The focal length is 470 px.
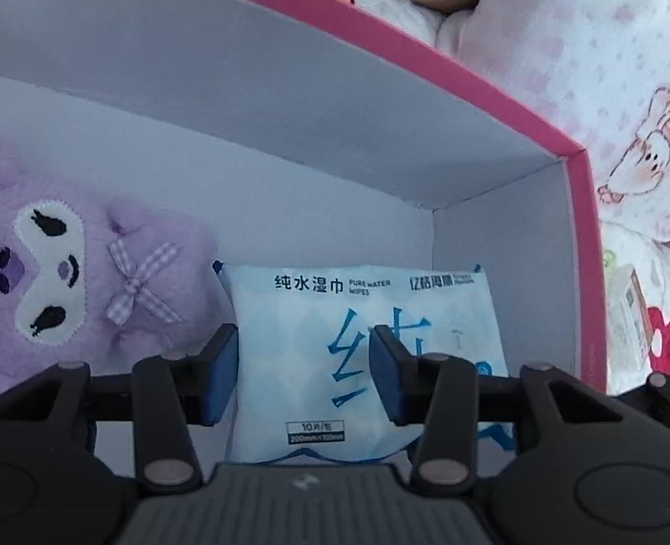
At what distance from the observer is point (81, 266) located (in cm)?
14.1

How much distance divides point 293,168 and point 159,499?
198mm

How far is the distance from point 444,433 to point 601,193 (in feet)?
1.259

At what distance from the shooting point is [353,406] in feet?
0.506

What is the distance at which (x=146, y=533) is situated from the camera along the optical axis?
0.163ft

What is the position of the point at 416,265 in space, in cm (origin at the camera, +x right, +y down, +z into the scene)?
(4.7, -0.4, 26.7)

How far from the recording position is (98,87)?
0.575 feet

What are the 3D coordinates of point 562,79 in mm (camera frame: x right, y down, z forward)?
(156, -125, 270)

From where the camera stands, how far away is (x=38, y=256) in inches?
5.22

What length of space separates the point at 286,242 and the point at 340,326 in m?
0.081

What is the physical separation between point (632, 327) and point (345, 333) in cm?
33.5

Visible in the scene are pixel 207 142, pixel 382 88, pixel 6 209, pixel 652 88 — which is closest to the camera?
pixel 6 209

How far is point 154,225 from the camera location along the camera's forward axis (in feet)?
0.541

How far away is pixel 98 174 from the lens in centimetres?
18.3

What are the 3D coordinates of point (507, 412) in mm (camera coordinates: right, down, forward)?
(39, 32, 97)

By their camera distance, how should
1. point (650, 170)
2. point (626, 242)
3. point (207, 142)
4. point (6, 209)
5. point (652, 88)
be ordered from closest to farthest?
point (6, 209) < point (207, 142) < point (652, 88) < point (650, 170) < point (626, 242)

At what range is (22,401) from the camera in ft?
0.231

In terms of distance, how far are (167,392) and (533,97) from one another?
293mm

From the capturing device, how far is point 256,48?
152 millimetres

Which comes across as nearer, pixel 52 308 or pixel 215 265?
pixel 52 308

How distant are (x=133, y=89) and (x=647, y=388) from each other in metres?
0.242

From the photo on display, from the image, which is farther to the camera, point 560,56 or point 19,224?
point 560,56
